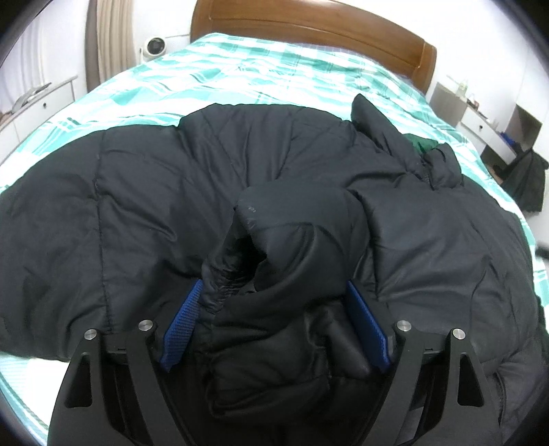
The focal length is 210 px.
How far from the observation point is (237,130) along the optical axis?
0.451 feet

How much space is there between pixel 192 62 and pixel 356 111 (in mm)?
724

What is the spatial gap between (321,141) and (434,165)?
165mm

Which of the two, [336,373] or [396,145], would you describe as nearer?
[336,373]

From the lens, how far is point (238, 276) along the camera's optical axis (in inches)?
3.57

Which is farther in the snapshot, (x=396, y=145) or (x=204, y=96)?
(x=204, y=96)

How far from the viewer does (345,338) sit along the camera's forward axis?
7.1 cm

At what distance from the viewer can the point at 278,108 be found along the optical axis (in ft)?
0.57

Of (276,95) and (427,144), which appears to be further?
(276,95)

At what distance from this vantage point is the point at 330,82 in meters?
0.66

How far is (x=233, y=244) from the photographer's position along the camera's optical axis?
0.282 feet

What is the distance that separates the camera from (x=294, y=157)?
13.5cm

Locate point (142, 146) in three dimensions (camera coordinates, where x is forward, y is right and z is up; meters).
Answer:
(0.109, -0.084, 0.051)

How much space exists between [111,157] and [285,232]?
0.11m

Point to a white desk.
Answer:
(480, 126)

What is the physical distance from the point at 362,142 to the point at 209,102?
215 millimetres

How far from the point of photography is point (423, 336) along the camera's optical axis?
0.174 ft

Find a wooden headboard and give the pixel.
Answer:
[308, 24]

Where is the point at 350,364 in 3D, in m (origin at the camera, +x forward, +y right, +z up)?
(0.061, 0.028, -0.051)

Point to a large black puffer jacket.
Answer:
[144,191]

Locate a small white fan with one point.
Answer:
(154, 45)

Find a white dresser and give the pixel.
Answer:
[37,106]
